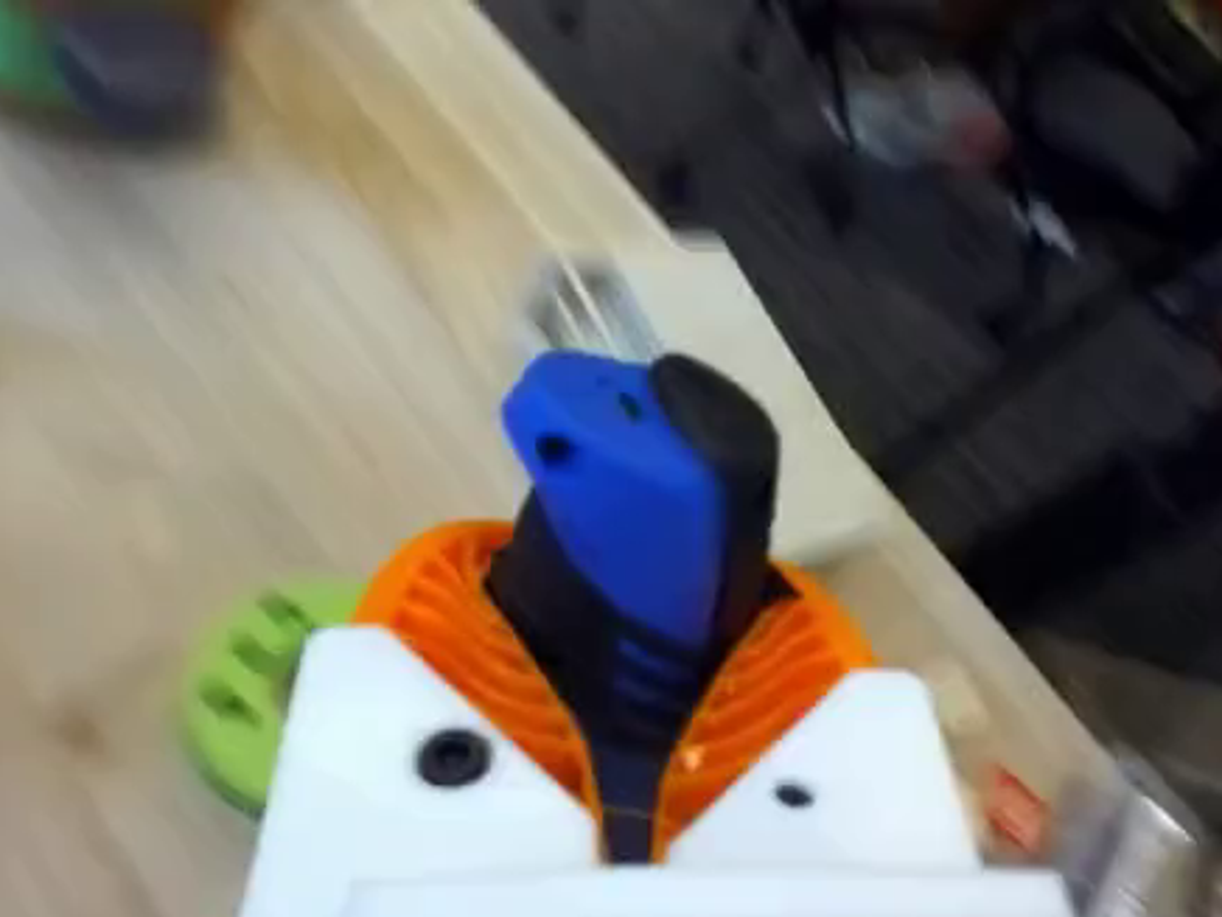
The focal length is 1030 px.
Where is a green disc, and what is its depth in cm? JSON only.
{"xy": [245, 660], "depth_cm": 35.2}
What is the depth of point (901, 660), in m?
0.511
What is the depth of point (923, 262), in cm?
246.8
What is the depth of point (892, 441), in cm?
206.9
